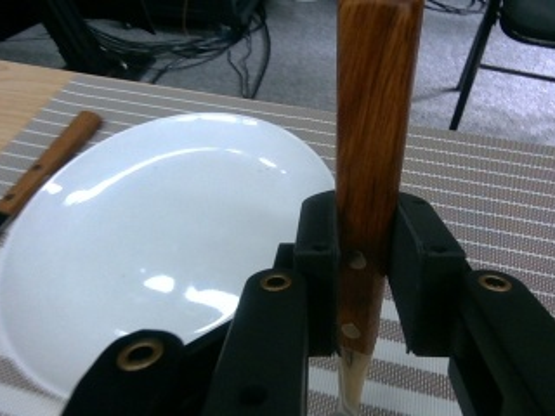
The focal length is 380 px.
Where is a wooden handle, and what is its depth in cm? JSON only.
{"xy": [82, 127], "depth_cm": 28.9}
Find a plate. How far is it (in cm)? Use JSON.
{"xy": [146, 231], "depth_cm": 24.1}
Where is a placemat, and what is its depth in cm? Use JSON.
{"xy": [519, 195], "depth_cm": 26.1}
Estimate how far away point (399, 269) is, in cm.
8.7
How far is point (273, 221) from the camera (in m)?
0.246
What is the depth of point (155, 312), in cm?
21.1
